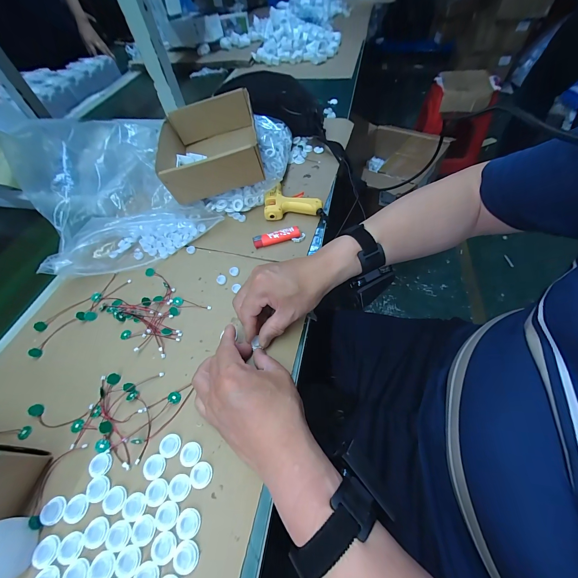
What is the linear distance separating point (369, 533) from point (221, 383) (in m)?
0.173

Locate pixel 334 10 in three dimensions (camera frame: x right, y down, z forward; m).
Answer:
(0.223, -1.363, 1.312)

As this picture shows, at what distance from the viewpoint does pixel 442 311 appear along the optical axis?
3.904 feet

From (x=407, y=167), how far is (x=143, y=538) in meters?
1.247

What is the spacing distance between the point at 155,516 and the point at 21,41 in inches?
80.06

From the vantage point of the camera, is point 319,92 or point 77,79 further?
point 77,79

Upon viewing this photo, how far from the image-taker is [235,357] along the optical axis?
0.949 feet

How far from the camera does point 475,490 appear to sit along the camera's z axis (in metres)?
0.273

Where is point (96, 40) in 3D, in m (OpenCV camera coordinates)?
(-0.853, -1.104, 1.188)

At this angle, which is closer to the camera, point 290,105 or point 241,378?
point 241,378

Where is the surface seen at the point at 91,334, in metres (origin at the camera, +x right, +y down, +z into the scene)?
(-0.289, 0.067, 0.392)

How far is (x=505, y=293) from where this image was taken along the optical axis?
3.867 ft

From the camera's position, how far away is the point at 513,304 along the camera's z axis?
45.37 inches

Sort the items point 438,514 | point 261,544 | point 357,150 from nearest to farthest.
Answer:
1. point 261,544
2. point 438,514
3. point 357,150

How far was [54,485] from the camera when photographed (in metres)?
0.286

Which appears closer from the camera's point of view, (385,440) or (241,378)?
(241,378)

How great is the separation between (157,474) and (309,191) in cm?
51.3

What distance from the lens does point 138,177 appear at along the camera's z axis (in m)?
0.536

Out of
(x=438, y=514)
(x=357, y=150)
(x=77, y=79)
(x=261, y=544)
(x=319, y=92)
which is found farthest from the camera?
(x=357, y=150)

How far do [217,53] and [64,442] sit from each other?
1.310 meters

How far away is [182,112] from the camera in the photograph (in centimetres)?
55.2

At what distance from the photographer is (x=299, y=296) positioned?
0.321 m

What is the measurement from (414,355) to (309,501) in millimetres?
307
